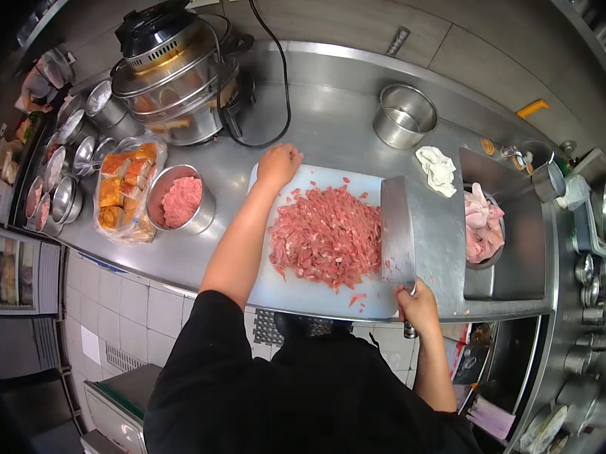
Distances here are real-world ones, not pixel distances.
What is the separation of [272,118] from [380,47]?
38.8 centimetres

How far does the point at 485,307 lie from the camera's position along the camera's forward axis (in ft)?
1.71

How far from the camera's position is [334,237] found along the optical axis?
20.15 inches

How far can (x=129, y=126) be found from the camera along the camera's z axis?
0.73 metres

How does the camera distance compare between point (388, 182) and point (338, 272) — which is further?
point (338, 272)

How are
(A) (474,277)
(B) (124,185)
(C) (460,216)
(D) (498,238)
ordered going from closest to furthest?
(B) (124,185) < (C) (460,216) < (D) (498,238) < (A) (474,277)

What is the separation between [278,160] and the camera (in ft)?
1.49

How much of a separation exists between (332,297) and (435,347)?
0.25 metres

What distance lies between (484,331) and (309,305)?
1.30m

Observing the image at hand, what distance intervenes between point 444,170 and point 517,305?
1.865ft

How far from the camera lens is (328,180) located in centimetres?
55.2

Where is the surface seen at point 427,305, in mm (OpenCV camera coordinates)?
(224, 143, 362)

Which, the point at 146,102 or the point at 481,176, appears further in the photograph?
the point at 481,176

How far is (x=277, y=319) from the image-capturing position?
1.31 meters

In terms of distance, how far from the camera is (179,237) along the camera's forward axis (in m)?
0.55

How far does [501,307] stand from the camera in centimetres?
52.0

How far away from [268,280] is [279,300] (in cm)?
4.9

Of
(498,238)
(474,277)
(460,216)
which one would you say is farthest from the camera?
(474,277)

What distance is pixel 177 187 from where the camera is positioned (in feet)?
1.72

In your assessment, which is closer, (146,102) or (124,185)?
(146,102)

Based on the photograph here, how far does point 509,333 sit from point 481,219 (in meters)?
1.12

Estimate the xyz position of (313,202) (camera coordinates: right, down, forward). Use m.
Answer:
(0.023, -0.055, 0.533)

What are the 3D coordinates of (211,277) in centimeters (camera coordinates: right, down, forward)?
(-15.3, 8.3, 36.1)
